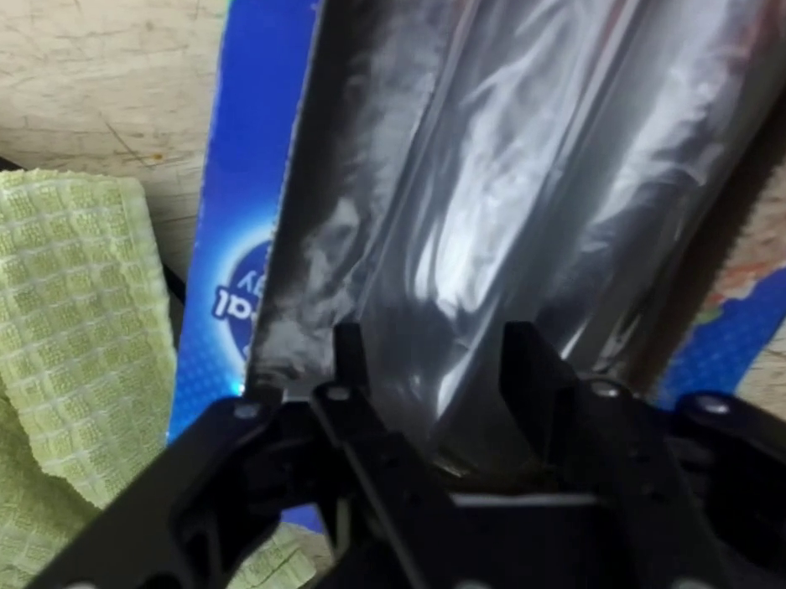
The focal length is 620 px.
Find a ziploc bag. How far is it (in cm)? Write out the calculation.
Location: (531, 118)
Edge pixels: (293, 150), (691, 235)
Apparent span = √((691 − 293)² + (235 − 150)²) = 407 px
Physical span ≈ 8.8 cm
Distance from the camera = focal length × physical span ÷ apparent span = 620 × 8.8 ÷ 407 = 13.4 cm
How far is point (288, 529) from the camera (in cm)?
24.7
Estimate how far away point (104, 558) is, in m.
0.08
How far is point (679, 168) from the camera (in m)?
0.13
